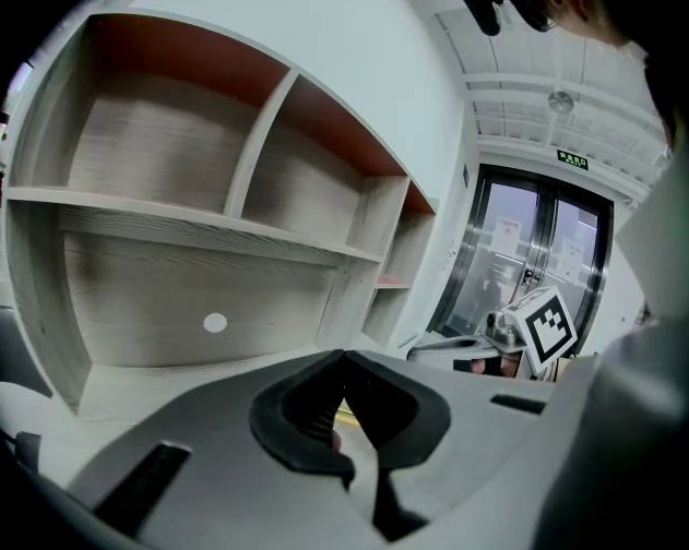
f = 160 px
> Distance of the point at (235, 188) from the lens, in m? A rough figure will do.
0.15
> i need the depth for the point at (371, 213)
Answer in m. A rough figure will do.
0.40
> Estimate the distance from the camera to the point at (330, 262). Answer in m. A rough figure will do.
0.43
> How far away from the viewer does the point at (334, 193) sit, in m? A rough figure will do.
0.38
